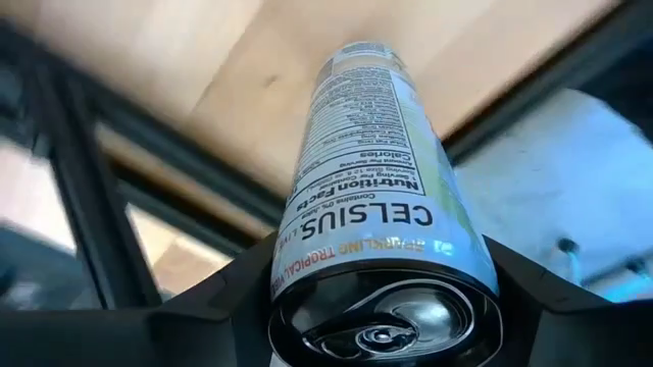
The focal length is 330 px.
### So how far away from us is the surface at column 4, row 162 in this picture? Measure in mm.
252 millimeters

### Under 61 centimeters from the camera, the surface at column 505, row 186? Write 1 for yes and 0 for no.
1

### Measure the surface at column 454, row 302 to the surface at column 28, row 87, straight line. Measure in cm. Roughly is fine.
24 centimeters

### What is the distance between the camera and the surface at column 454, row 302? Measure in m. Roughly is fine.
0.07 meters

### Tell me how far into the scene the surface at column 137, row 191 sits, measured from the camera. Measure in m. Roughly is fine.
0.25 meters

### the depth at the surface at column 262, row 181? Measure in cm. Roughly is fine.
27 centimeters

